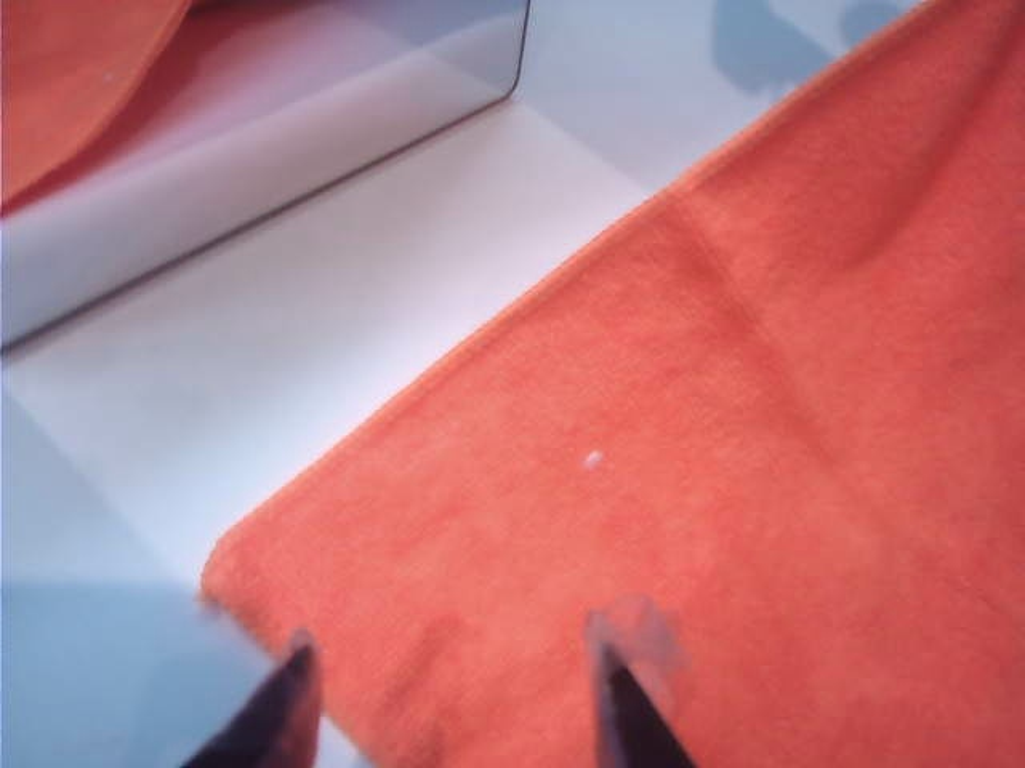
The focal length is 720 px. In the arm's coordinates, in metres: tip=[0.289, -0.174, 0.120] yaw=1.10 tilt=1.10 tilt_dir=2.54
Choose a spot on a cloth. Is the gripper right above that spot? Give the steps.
Cloth: at (745, 420)
Spot straight below the gripper: (383, 754)
Error right in the picture ≈ 0.102 m
Error up in the picture ≈ 0.100 m
Picture right, in the arm's axes = (cos(yaw), sin(yaw)) = (cos(1.10), sin(1.10)) = (0.454, 0.891)
Picture up, in the arm's axes = (-sin(yaw), cos(yaw)) = (-0.891, 0.454)
Move = error right * picture right + error up * picture up = 0.102 * (0.454, 0.891) + 0.100 * (-0.891, 0.454) = (-0.043, 0.136) m
Target = tip + move = (0.289, -0.174) + (-0.043, 0.136) = (0.246, -0.038) m
Length of the move = sqrt((-0.043)^2 + 0.136^2) = 0.143 m
Lined up (within 0.02 m)? 0.143 >= 0.02, so no
